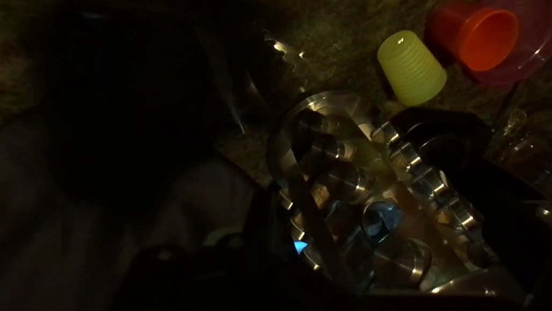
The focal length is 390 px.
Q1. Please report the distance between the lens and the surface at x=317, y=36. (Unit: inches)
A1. 20.5

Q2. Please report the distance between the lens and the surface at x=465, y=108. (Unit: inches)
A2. 26.1

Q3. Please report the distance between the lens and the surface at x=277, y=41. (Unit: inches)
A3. 20.2

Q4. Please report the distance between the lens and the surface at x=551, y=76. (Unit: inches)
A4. 26.3

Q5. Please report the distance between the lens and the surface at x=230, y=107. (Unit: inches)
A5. 21.7

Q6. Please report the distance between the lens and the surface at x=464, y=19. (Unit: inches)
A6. 18.7

